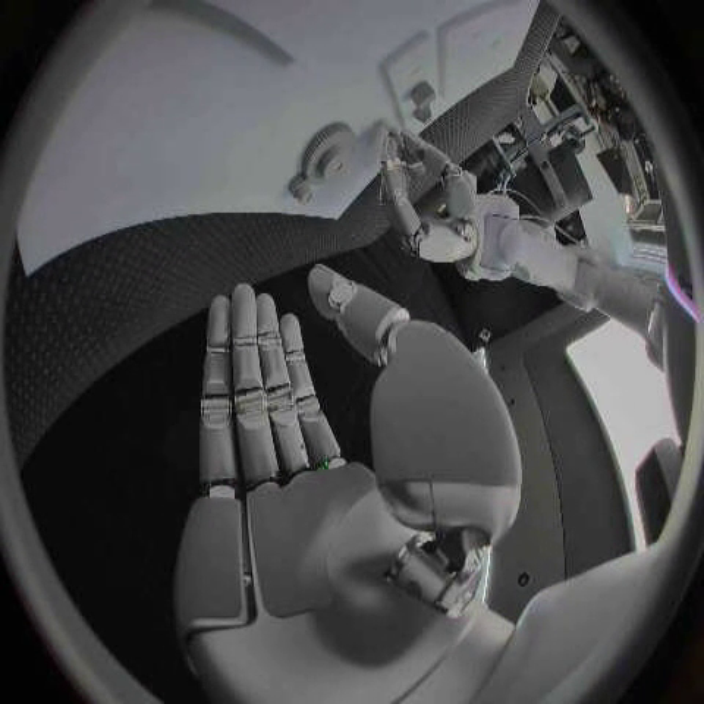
pixel [377, 143] depth value (cm) = 19.2
depth to pixel [238, 192] (cm) = 12.9
farther from camera (pixel [304, 143] vs pixel [398, 261]) = pixel [398, 261]
straight-line distance pixel [445, 150] to pixel [304, 143] (cm) = 39.4
viewer distance to pixel [244, 189] (cm) = 13.1
